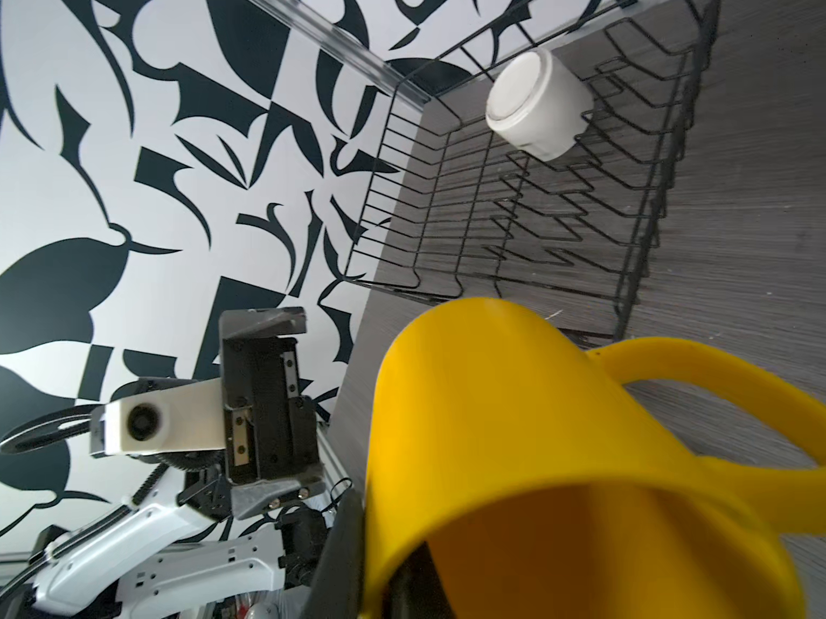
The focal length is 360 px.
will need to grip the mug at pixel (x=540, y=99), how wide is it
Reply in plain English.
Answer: A grasp on the mug at pixel (x=540, y=99) requires a jaw opening of about 4.1 inches.
